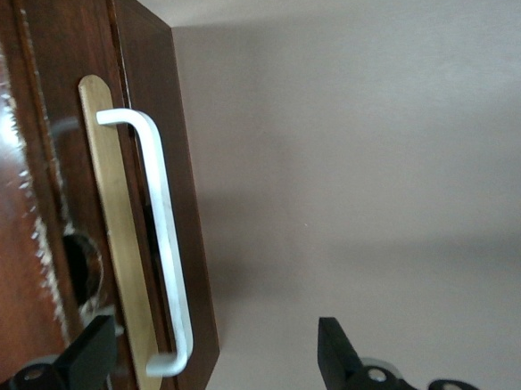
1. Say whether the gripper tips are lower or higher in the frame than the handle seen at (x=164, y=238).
lower
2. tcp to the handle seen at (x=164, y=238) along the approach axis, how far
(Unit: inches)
2
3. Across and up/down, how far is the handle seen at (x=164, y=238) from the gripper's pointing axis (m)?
left 0.03 / up 0.04
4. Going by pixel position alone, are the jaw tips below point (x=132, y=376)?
no
